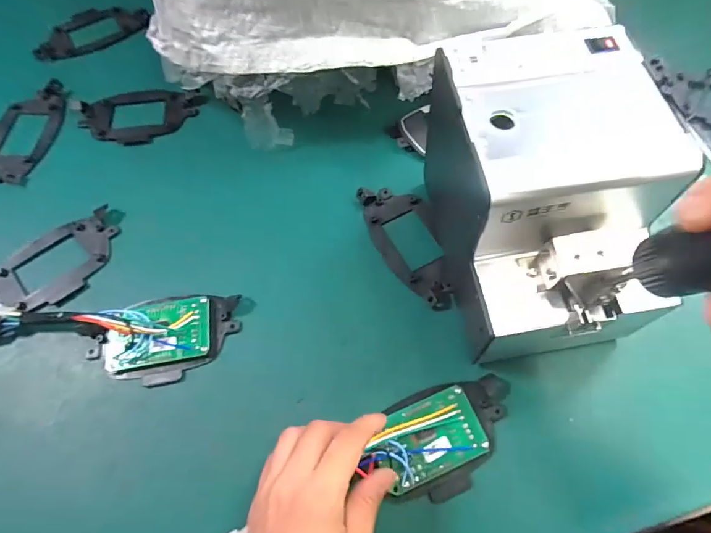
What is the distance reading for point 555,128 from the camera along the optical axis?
240 mm

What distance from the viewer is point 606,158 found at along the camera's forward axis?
0.232m

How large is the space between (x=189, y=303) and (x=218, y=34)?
0.223 metres

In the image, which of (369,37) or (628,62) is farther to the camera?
(369,37)

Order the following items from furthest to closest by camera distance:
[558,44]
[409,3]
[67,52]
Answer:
[67,52], [409,3], [558,44]

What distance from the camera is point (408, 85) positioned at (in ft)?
1.195

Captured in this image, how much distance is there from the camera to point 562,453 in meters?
0.288

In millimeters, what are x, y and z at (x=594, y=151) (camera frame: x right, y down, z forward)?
(138, -66, 235)

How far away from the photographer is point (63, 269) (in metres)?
0.394

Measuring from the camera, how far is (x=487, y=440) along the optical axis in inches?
11.58

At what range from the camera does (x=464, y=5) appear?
349mm

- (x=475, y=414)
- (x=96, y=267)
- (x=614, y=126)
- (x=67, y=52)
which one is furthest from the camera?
(x=67, y=52)

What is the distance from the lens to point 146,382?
1.109ft

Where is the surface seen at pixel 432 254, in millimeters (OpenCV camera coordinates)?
(69, -11, 370)

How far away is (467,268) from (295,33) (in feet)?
0.799

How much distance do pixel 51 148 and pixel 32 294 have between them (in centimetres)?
16.1

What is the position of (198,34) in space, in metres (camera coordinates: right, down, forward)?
(-0.128, -0.193, 0.370)

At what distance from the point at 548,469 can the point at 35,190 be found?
512 millimetres

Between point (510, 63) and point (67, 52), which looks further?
point (67, 52)

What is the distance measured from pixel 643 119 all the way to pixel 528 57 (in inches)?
3.11

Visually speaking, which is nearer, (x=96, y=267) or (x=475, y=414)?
(x=475, y=414)

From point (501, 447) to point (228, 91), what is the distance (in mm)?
369

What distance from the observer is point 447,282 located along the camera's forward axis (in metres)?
0.349
